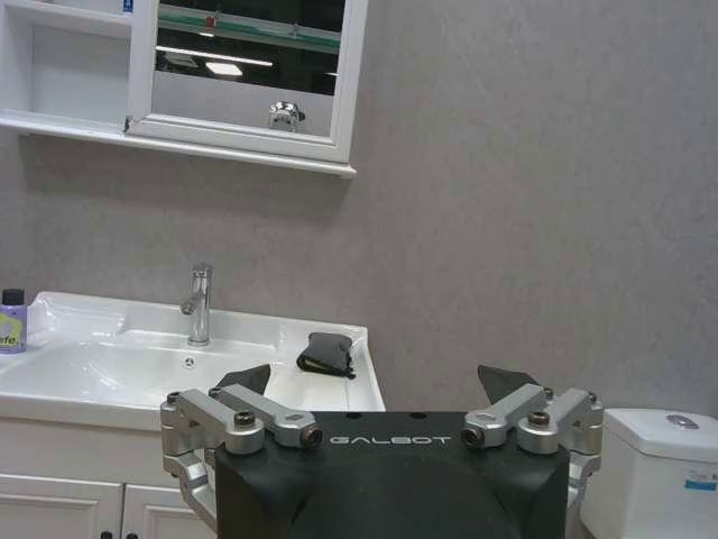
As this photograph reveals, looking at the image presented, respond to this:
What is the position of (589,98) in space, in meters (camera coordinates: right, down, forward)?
(0.587, -0.433, 1.073)

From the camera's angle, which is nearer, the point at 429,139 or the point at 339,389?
the point at 339,389

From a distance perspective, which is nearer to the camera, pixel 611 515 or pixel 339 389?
pixel 339 389

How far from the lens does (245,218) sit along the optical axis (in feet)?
3.501

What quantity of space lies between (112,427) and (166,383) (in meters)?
0.313

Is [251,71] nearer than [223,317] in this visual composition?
Yes

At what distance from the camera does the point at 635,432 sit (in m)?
1.040

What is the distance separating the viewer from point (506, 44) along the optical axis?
1.043 metres

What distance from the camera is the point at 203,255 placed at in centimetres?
107.5

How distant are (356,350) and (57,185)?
2.645 ft

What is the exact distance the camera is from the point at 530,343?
45.31 inches

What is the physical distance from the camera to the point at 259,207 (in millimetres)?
1065

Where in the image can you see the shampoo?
(12, 319)

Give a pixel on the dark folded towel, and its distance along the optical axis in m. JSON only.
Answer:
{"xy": [325, 353], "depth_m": 0.966}

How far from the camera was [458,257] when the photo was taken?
111.1cm

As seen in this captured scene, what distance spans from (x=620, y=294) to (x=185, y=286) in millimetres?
1120

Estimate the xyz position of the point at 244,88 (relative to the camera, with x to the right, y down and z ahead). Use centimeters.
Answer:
(-23.5, -40.3, 95.1)

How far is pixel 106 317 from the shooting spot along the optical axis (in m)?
1.039

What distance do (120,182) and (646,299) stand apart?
136.4 cm
